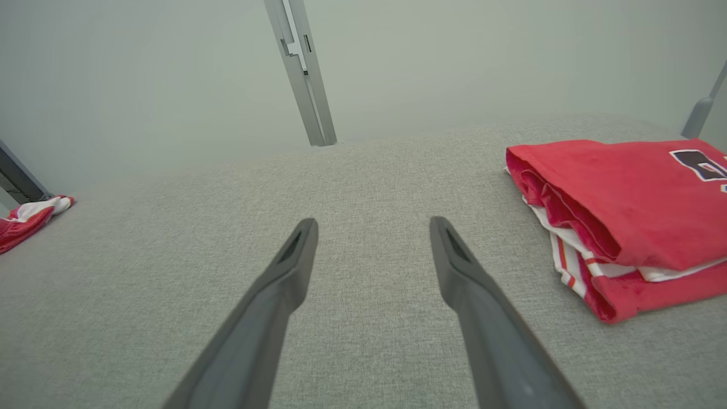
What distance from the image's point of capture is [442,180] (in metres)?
0.312

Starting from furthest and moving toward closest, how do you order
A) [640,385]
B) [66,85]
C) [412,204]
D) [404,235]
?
[66,85], [412,204], [404,235], [640,385]

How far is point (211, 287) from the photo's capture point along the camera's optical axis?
0.246 m

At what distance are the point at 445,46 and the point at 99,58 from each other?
0.844 meters

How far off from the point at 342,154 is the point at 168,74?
583mm

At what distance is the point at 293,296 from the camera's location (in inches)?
3.23

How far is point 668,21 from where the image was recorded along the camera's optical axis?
1.801 feet

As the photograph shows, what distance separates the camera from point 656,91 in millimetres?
634

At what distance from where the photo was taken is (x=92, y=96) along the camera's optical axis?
0.728 metres

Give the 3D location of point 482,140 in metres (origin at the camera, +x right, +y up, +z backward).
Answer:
(0.162, 0.085, -0.381)

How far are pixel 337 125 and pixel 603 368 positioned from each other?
0.696 meters

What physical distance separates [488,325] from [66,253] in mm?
481

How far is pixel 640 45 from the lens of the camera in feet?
1.913

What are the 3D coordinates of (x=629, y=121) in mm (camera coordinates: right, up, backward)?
(370, 114, -377)

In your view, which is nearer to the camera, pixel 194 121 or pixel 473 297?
pixel 473 297

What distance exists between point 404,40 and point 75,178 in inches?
44.17

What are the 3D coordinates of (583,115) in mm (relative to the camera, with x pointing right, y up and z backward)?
(327, 131, -409)

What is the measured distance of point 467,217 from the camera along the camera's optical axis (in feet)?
0.850

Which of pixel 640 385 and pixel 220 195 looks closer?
pixel 640 385

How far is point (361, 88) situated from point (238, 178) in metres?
0.408

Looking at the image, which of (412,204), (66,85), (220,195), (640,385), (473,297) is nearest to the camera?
(473,297)

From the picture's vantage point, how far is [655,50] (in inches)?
23.02

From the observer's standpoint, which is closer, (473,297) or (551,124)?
(473,297)
